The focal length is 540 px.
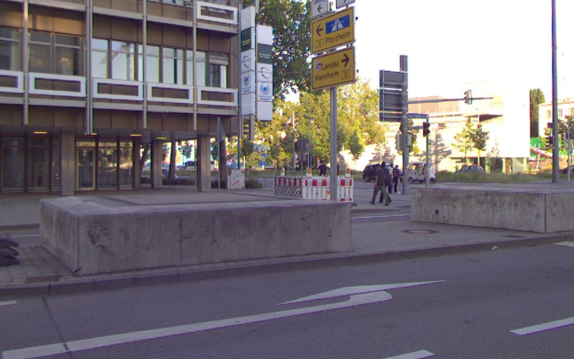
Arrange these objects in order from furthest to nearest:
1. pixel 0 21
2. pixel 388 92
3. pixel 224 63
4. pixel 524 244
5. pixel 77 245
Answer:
1. pixel 388 92
2. pixel 224 63
3. pixel 0 21
4. pixel 524 244
5. pixel 77 245

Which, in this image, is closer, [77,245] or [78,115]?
[77,245]

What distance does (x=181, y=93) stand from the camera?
26932mm

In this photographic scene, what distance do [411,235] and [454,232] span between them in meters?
1.02

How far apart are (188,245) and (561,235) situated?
7.20 m

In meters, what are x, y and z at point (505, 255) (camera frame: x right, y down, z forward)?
(3.27, 1.09, 8.21)

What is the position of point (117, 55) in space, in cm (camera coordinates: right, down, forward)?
(-859, -608, 2735)

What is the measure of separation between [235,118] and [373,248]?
20.2 metres

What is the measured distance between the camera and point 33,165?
32772 mm

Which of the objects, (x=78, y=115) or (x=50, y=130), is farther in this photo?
(x=50, y=130)

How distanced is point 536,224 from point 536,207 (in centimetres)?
32

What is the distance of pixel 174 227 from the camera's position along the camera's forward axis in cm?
682

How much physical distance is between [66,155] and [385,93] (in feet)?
56.6

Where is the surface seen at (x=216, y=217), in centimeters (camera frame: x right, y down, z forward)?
(-92, 47, 713)

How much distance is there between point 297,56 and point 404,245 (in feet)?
94.4

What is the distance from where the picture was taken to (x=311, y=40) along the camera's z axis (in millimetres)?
11692

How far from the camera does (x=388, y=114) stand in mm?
30858

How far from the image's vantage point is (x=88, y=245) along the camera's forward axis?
631 centimetres

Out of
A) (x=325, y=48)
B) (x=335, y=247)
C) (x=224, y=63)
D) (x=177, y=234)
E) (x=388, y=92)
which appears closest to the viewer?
(x=177, y=234)

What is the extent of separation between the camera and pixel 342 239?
8157mm

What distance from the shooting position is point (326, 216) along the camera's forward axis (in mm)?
8018

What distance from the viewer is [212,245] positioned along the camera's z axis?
7.10 metres

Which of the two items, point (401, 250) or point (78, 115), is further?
point (78, 115)
